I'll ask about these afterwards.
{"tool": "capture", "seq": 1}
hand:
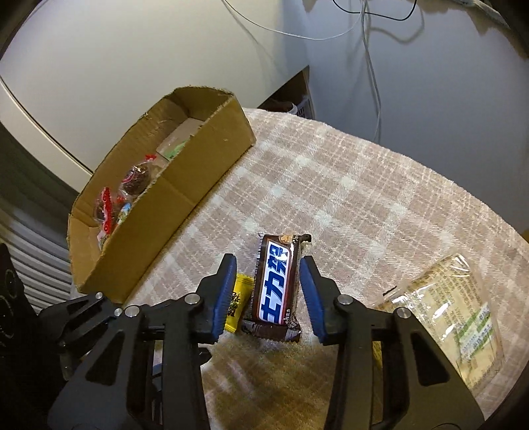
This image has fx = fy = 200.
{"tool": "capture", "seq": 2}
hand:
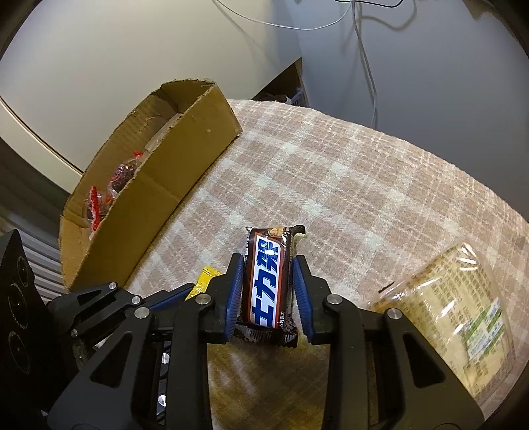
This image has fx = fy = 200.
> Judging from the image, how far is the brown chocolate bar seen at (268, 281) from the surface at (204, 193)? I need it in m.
0.111 meters
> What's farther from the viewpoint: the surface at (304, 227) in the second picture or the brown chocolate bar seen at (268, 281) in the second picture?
I think the surface at (304, 227) in the second picture.
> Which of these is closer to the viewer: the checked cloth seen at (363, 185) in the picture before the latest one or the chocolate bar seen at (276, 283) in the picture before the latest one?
The closer one is the chocolate bar.
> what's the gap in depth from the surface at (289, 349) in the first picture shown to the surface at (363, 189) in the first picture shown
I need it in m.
The surface at (363, 189) in the first picture shown is farther by 0.036 meters.
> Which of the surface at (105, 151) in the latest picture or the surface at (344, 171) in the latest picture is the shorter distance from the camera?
The nearer one is the surface at (344, 171) in the latest picture.
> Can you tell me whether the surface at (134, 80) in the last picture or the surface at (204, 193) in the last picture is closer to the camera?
The surface at (204, 193) in the last picture, it seems.
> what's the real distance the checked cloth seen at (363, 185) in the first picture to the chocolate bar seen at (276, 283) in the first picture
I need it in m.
Roughly 0.106 meters.
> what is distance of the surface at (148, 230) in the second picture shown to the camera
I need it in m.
0.169 meters or so.
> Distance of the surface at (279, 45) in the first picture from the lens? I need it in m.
That's 0.402 meters.
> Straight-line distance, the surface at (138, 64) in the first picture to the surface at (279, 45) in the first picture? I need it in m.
0.353 meters
